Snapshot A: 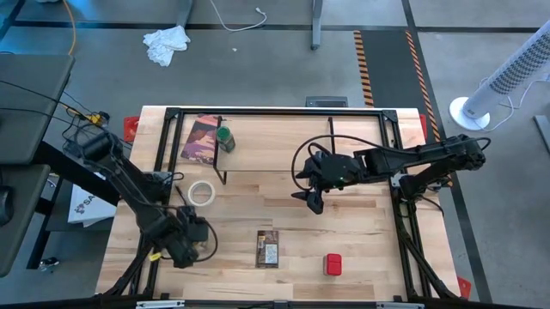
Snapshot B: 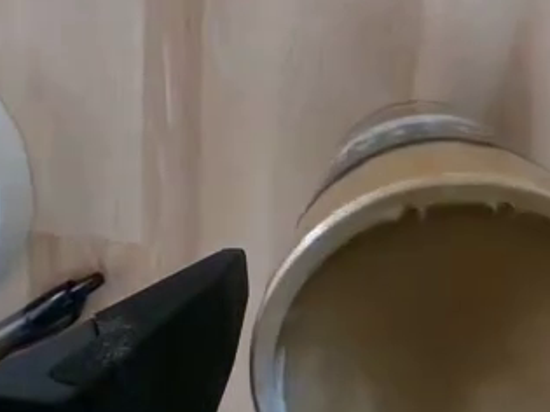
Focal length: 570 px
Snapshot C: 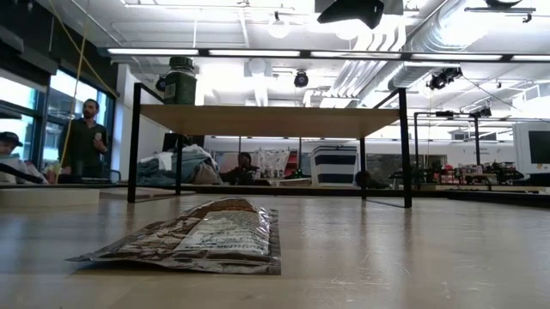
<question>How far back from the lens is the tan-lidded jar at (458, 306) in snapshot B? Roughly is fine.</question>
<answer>About 78 millimeters.</answer>
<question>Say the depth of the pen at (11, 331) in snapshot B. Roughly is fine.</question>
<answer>About 217 millimeters.</answer>
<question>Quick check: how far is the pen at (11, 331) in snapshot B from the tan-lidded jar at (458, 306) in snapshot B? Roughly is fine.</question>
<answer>About 184 millimeters.</answer>
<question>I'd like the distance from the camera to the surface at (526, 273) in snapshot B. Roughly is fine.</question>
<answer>About 74 millimeters.</answer>
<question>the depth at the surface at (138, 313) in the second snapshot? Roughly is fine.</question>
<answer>About 80 millimeters.</answer>
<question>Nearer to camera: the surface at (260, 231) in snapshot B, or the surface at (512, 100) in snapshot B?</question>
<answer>The surface at (512, 100) in snapshot B.</answer>
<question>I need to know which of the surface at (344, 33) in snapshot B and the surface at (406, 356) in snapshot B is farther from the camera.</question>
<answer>The surface at (344, 33) in snapshot B.</answer>
